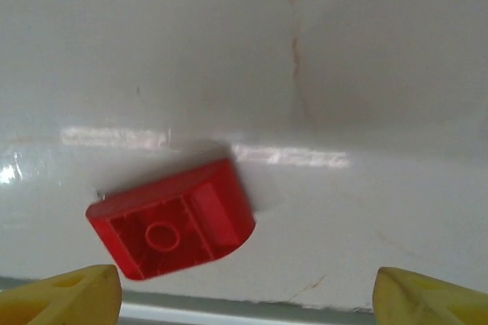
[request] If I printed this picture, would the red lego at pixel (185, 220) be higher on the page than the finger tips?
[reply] Yes
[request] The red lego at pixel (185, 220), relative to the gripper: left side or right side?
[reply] Left
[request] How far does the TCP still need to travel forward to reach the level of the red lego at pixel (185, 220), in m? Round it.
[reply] 0.04 meters
